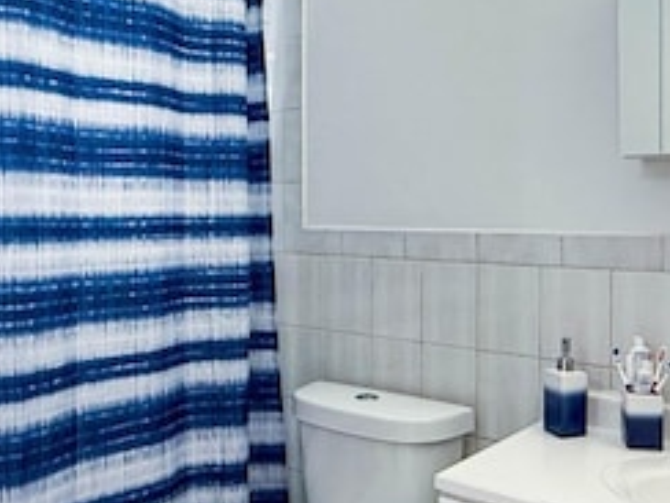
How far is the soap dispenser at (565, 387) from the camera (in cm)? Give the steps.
Edges: (565, 336), (565, 438)
Real size ≈ 19.5 cm
Size in pixels = 438 - 336 = 102 px
Focal length ≈ 790 px
Depth = focal length × real size / size in pixels = 790 × 19.5 / 102 = 151.0 cm
